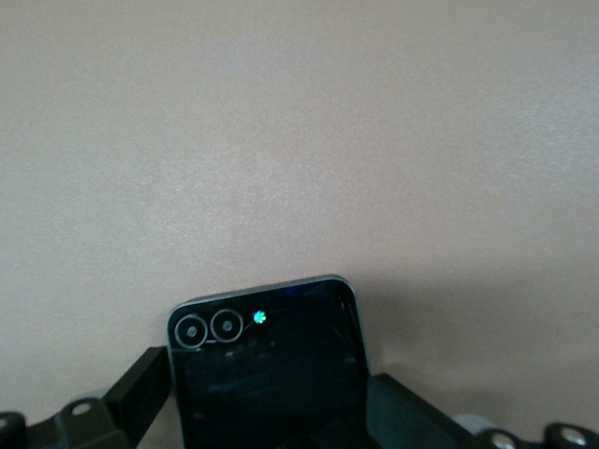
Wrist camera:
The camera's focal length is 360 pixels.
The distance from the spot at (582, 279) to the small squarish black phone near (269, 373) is 13 cm.
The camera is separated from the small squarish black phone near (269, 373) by 14 cm.
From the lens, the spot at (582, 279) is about 15 cm away.
